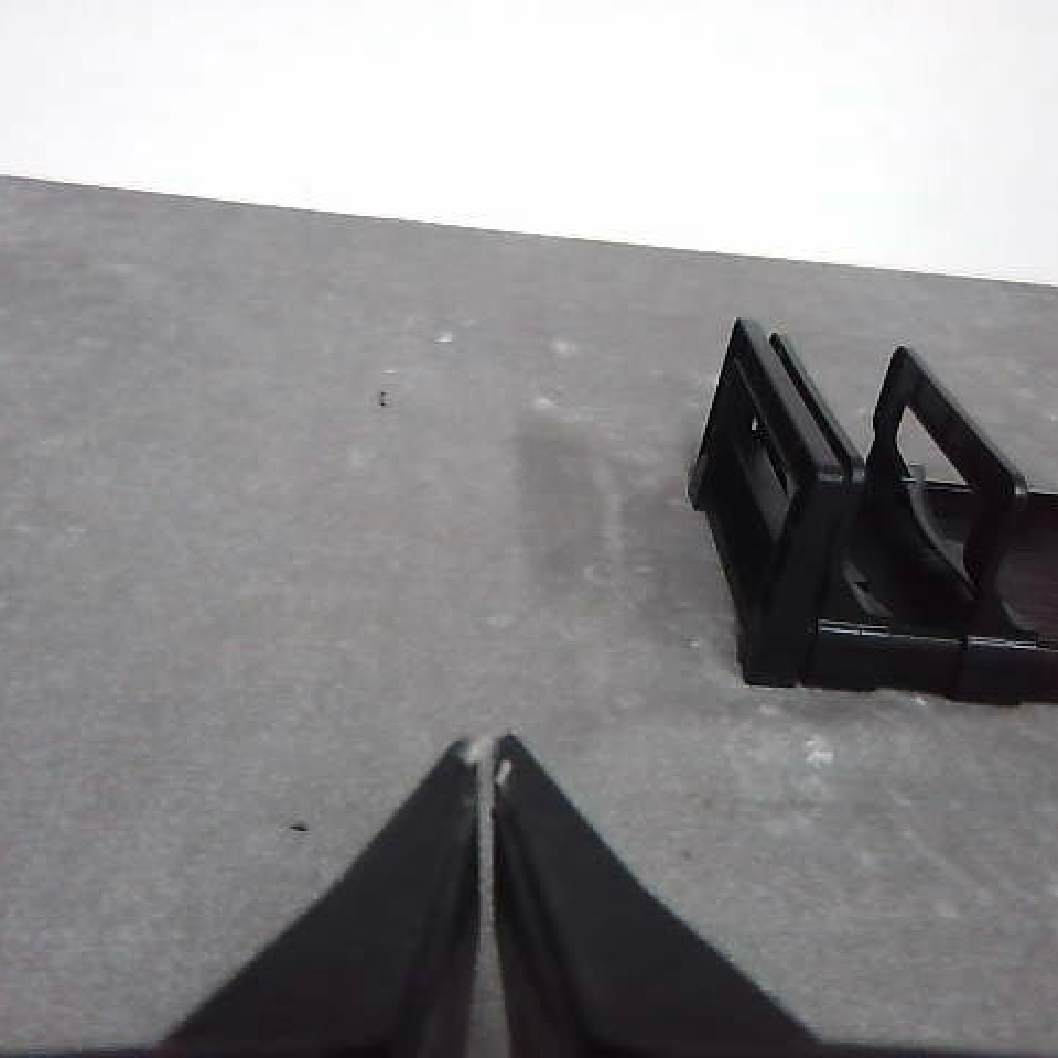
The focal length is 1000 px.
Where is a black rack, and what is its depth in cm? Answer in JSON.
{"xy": [986, 589], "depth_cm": 32.3}
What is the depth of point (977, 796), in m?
0.292
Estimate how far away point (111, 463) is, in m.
0.393
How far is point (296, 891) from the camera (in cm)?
24.0
